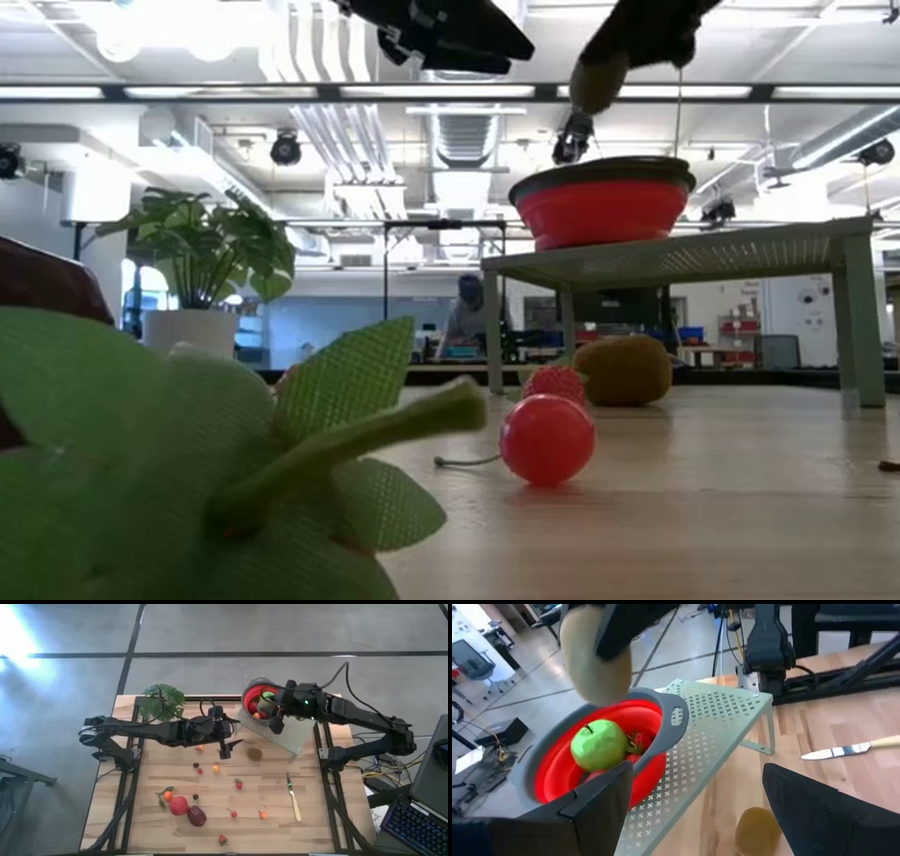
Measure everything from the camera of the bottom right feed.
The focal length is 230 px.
side-to-side offset of the shiny green apple at pixel (x=598, y=744) from fingertips Roughly 11.1 cm left.
How far forward of the tool tip is the shiny green apple at pixel (x=598, y=744), along the tool axis? It's 16.7 cm.
